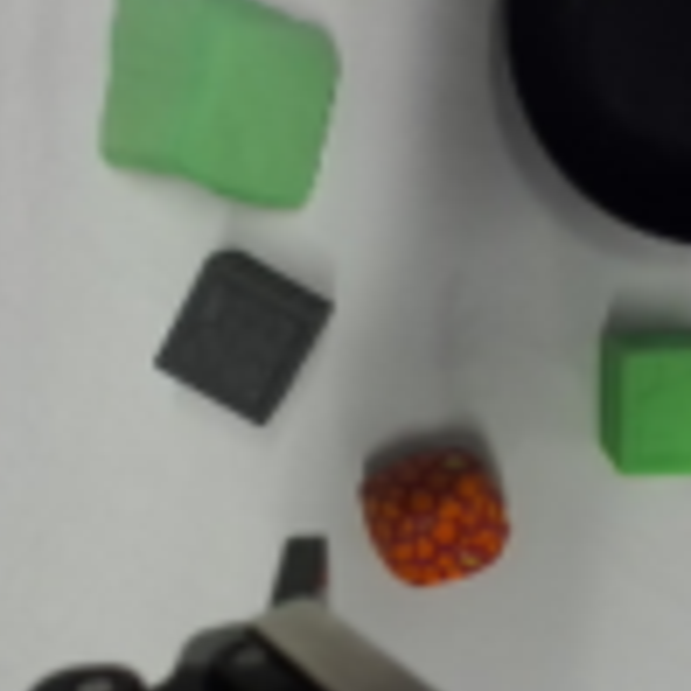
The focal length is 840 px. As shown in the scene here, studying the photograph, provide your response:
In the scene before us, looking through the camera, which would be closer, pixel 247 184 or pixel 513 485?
pixel 247 184

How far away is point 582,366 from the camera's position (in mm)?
413

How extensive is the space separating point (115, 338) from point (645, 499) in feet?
0.920

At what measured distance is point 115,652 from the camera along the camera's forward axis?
0.455m

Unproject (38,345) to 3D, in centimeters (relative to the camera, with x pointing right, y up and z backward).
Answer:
(-15.3, -0.1, -43.4)

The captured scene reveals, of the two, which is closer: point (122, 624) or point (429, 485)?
point (429, 485)

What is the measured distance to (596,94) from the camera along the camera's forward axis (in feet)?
1.281

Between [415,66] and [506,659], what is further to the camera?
[506,659]

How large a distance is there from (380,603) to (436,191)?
0.703 ft

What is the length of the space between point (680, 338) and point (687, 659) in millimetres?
180

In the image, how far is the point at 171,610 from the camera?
449 millimetres

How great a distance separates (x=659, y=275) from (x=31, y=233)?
304 millimetres

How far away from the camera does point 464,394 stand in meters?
0.420

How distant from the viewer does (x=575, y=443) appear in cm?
41.9

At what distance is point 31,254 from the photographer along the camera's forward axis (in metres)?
0.427

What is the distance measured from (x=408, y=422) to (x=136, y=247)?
0.519ft

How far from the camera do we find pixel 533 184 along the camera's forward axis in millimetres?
402

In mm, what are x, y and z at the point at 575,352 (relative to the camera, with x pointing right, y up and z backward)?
(114, -4, -412)

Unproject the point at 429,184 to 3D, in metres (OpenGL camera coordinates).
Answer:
(0.040, 0.075, -0.406)

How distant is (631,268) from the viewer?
40.4 centimetres

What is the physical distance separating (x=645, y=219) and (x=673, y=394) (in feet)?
0.254
